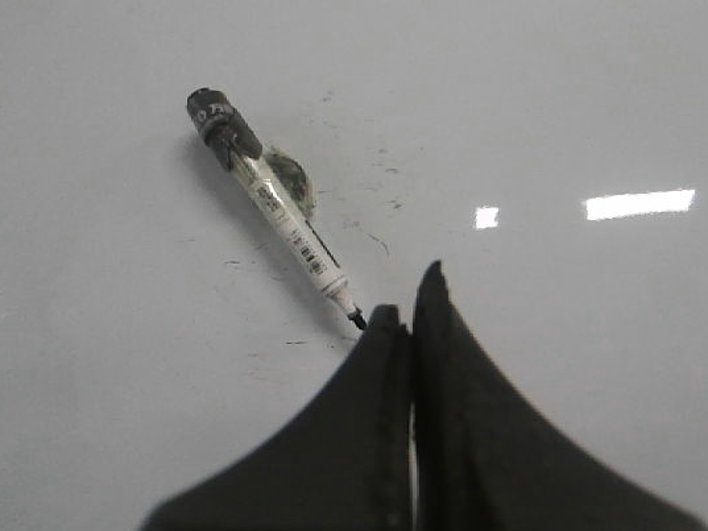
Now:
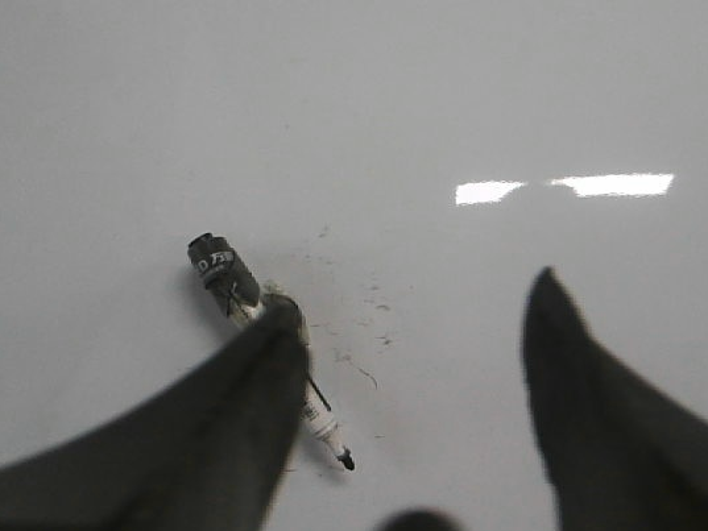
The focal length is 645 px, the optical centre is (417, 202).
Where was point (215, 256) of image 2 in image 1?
[214, 106]
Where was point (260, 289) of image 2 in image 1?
[262, 146]
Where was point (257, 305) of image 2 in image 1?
[259, 159]
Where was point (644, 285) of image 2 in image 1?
[667, 135]
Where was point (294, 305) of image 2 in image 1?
[300, 169]
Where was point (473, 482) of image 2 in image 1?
[495, 348]
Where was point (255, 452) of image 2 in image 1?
on the gripper
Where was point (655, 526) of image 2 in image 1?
on the gripper
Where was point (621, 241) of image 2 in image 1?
[640, 92]
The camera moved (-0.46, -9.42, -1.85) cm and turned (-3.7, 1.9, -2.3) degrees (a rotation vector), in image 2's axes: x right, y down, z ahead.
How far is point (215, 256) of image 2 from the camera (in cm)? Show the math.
Same point in image 1: (214, 106)
Lens distortion: small
Without the rotation = (214, 106) rotated by (3.7, -1.9, 2.3) degrees = (193, 53)
Disparity in y = 53 − 256 = -203 px
Pixels from centre = 53 − 202 = -149 px
Depth = (focal length × move down − pixels from centre × move ahead) ÷ disparity = (645 × (-9.42) − (-149) × (-1.85)) ÷ (-203) = (-6075.9 − 275.65) ÷ (-203) = -6351.55 ÷ (-203) = 31.3 cm
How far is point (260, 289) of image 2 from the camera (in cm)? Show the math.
Same point in image 1: (262, 146)
Lens distortion: small
Without the rotation = (262, 146) rotated by (3.7, -1.9, 2.3) degrees = (241, 96)
Disparity in y = 96 − 289 = -193 px
Pixels from centre = 96 − 202 = -106 px
Depth = (focal length × move down − pixels from centre × move ahead) ÷ disparity = (645 × (-9.42) − (-106) × (-1.85)) ÷ (-193) = (-6075.9 − 196.1) ÷ (-193) = -6272 ÷ (-193) = 32.5 cm
